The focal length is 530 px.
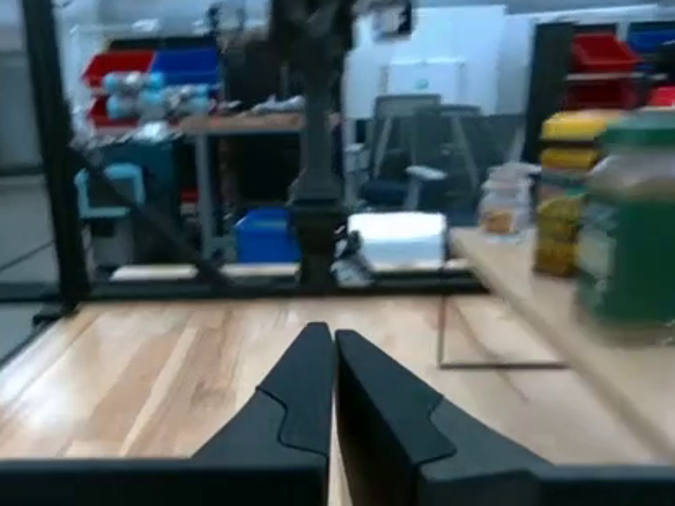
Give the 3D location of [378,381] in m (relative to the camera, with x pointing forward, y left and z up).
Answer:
(0.081, -0.006, -0.020)

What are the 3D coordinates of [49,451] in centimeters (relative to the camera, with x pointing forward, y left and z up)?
(41.2, 24.0, -16.5)

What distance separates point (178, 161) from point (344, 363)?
108.24 inches

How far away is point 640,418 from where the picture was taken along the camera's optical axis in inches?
8.47

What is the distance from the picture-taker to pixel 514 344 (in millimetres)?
627

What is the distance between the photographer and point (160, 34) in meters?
4.95

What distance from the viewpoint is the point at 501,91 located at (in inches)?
195.50

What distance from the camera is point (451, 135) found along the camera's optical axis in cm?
385.6

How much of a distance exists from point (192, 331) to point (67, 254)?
241mm

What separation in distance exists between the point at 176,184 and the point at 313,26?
93.48 inches

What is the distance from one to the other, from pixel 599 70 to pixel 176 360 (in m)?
5.11

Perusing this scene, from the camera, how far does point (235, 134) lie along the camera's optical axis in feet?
8.76

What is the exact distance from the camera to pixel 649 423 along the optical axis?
20.9 cm

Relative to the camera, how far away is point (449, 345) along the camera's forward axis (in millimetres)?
620

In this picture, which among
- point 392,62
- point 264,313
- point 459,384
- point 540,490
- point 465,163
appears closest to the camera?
point 540,490

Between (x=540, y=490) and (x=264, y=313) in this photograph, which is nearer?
(x=540, y=490)

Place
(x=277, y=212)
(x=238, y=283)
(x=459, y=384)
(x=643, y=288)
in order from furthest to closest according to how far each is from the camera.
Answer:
(x=277, y=212) → (x=238, y=283) → (x=459, y=384) → (x=643, y=288)

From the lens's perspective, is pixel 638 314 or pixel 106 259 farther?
pixel 106 259

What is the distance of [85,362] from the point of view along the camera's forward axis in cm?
56.9

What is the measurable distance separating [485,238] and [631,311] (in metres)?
0.23

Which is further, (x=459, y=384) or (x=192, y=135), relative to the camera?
(x=192, y=135)

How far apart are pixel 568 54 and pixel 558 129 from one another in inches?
191.02

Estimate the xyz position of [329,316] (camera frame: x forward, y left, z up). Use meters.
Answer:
(0.708, 0.013, -0.085)
